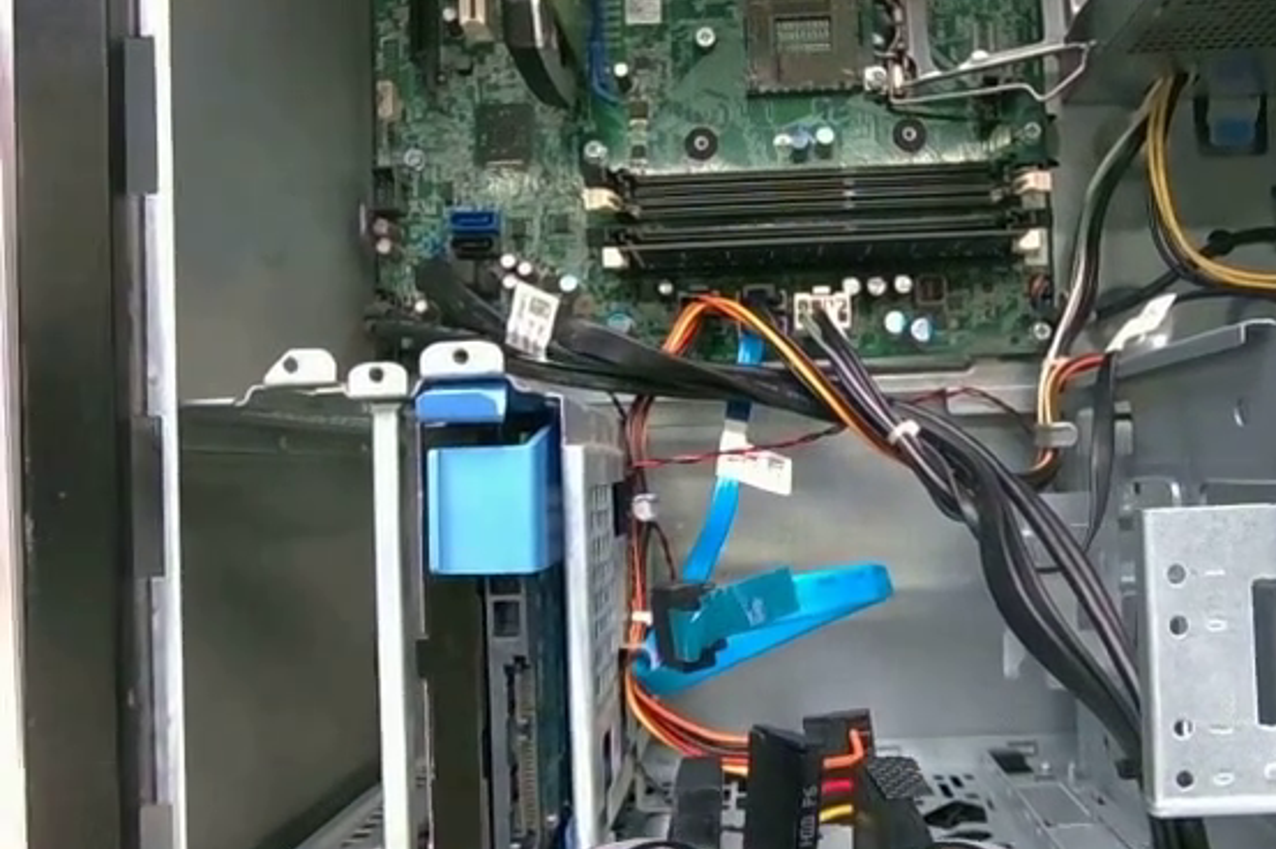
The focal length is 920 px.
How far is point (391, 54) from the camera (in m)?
0.333
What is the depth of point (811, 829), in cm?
16.0
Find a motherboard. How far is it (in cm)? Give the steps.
Pixel: (638, 111)
Opposite edges: (377, 124), (1048, 124)
Size in the image = 1048 - 377 = 671 px
Actual size: about 24.3 cm
Depth = focal length * actual size / size in the image = 920 * 24.3 / 671 = 33.3 cm
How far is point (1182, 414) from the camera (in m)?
0.231
